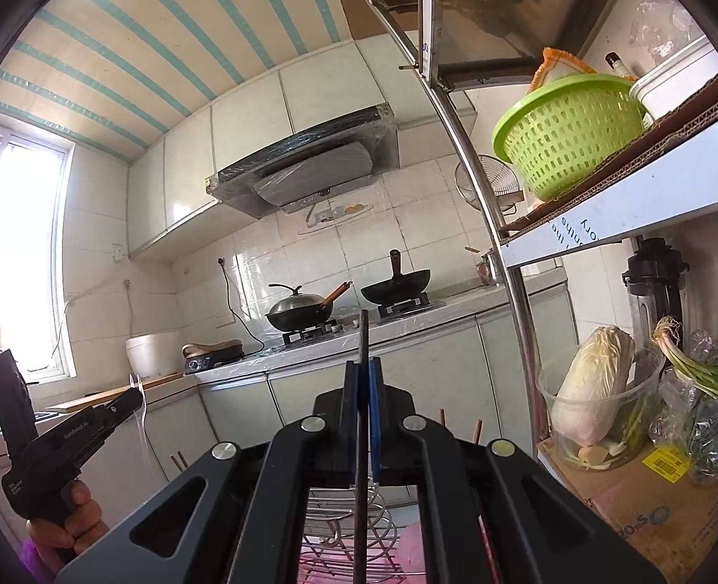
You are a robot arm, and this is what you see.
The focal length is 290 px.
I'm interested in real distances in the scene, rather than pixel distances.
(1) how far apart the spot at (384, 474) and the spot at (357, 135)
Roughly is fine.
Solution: 129 cm
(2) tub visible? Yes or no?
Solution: yes
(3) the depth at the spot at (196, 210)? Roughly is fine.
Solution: 128 cm
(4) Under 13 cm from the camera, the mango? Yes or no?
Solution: not in this picture
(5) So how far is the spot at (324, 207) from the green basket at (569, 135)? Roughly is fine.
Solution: 151 cm
